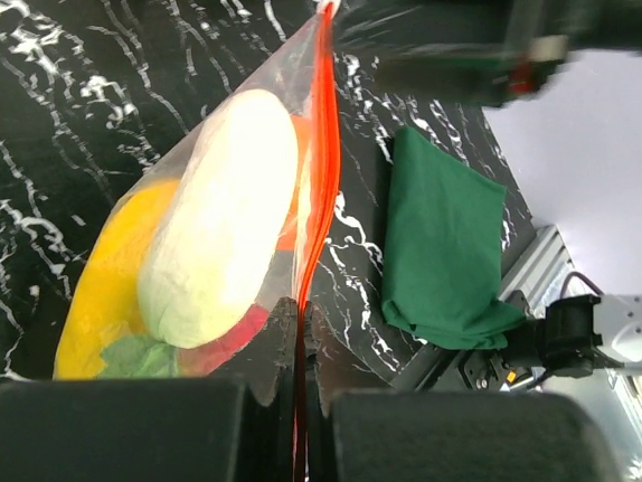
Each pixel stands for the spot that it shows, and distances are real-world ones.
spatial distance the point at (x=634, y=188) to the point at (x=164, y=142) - 72 cm
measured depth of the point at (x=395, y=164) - 55 cm
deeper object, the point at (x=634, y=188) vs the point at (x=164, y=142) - The point at (x=634, y=188)
